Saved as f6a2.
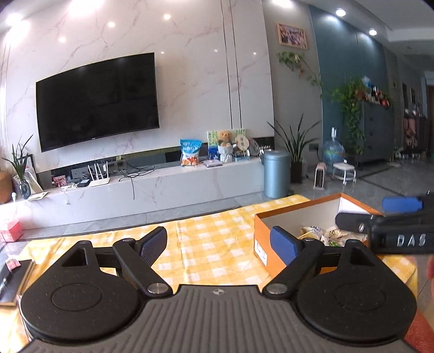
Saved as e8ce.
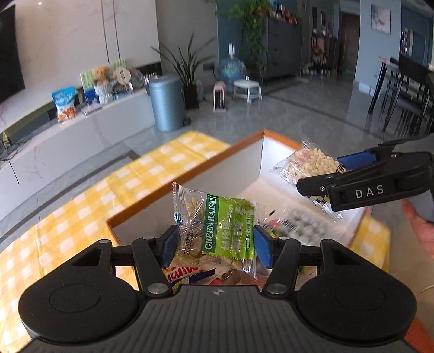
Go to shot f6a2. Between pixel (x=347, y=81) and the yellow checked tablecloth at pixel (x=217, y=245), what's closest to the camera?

The yellow checked tablecloth at pixel (x=217, y=245)

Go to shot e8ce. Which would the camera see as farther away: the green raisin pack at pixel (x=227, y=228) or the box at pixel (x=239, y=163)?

The box

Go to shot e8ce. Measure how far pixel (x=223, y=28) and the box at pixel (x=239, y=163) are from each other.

Roughly 2.18 metres

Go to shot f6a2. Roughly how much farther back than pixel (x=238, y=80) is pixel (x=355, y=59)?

Roughly 0.28 metres

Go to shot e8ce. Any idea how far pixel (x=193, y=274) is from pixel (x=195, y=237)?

Roughly 0.12 metres

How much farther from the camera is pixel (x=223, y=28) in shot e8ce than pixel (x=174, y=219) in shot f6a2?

0.25 metres

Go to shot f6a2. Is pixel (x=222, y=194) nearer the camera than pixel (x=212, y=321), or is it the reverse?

Pixel (x=212, y=321)

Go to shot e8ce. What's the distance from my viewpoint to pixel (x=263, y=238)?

Roughly 0.11 metres

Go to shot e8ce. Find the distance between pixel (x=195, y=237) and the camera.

Roughly 0.13 metres

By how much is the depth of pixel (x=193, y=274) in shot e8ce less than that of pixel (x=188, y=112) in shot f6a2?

1.51 metres

